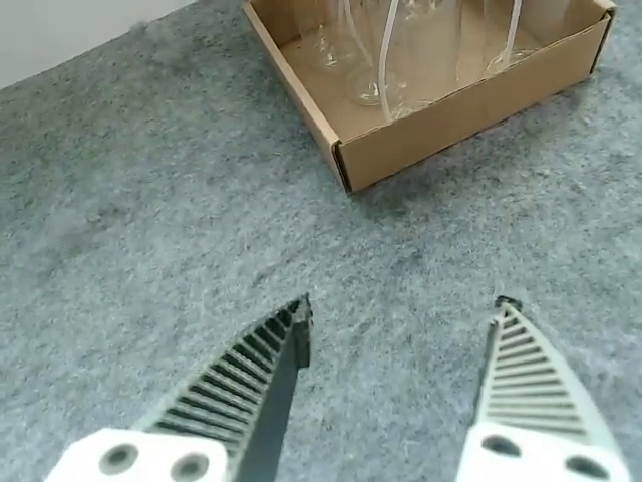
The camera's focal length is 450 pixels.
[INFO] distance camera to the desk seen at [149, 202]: 283 mm
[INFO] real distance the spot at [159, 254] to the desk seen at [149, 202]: 42 mm
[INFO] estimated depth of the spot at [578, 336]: 185 mm
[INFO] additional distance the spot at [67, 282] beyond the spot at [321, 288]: 42 mm
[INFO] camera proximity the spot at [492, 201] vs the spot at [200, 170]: the spot at [492, 201]
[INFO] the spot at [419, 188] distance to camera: 239 mm
